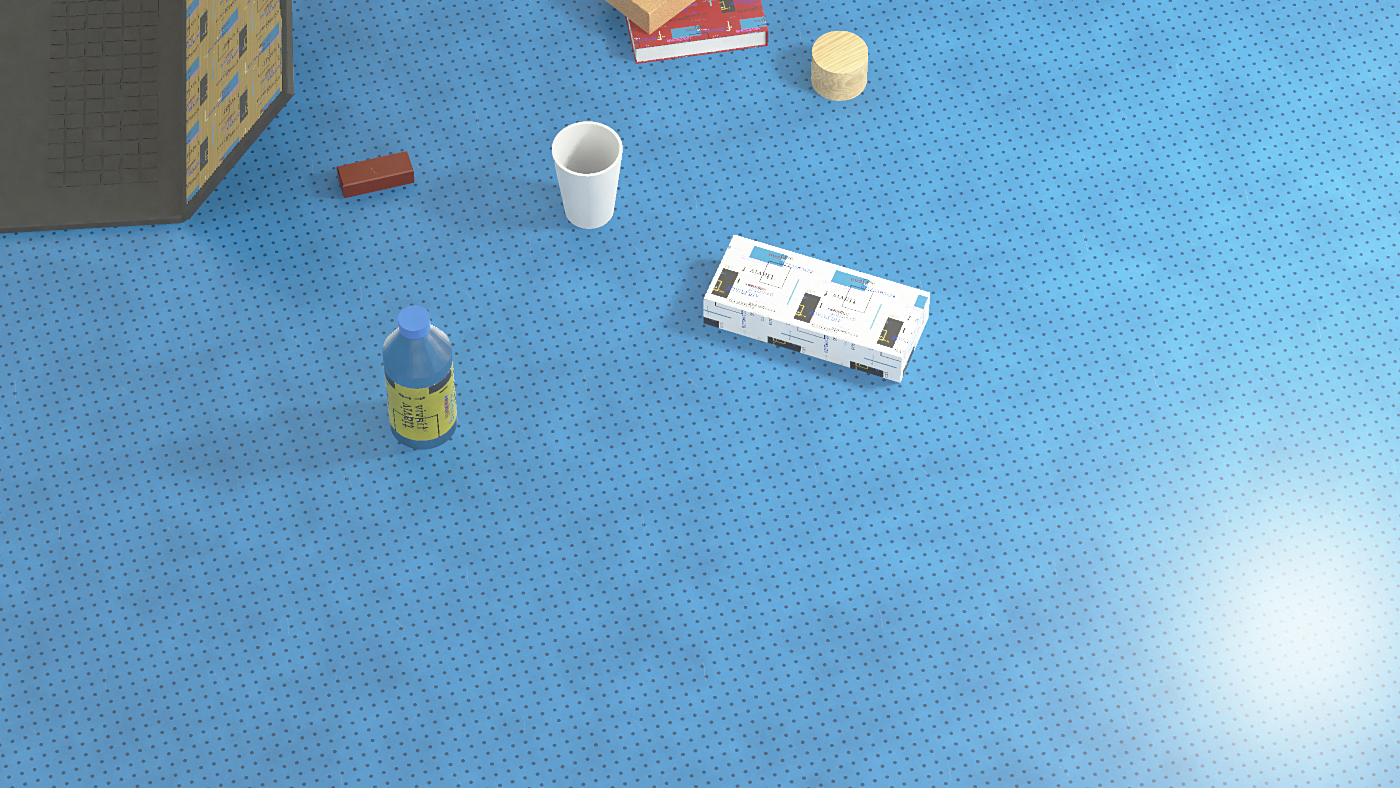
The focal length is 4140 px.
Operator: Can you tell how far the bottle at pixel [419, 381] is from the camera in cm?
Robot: Approximately 391 cm
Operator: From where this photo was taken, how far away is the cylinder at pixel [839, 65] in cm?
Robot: Approximately 423 cm
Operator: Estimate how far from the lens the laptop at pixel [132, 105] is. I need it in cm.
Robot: Approximately 424 cm
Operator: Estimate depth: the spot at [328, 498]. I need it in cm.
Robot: Approximately 397 cm
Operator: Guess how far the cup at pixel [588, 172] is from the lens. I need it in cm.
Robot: Approximately 416 cm
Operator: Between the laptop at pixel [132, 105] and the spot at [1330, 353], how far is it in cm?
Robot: Approximately 124 cm
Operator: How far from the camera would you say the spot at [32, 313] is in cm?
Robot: Approximately 410 cm
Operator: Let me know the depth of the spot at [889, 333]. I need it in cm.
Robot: Approximately 403 cm
